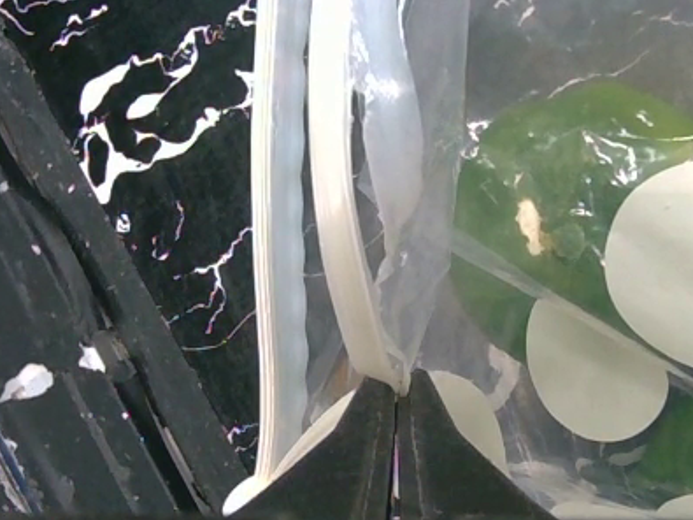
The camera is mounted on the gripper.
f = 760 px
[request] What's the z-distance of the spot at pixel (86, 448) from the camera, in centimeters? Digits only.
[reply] 30.2
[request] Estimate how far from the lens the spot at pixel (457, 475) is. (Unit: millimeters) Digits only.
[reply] 91
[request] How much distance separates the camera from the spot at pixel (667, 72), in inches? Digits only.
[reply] 8.1
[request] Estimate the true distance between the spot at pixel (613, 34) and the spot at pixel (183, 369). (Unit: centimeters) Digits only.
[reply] 18.4
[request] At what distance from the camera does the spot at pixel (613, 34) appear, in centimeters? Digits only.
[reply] 21.0
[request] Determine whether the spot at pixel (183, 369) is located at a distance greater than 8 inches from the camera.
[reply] yes
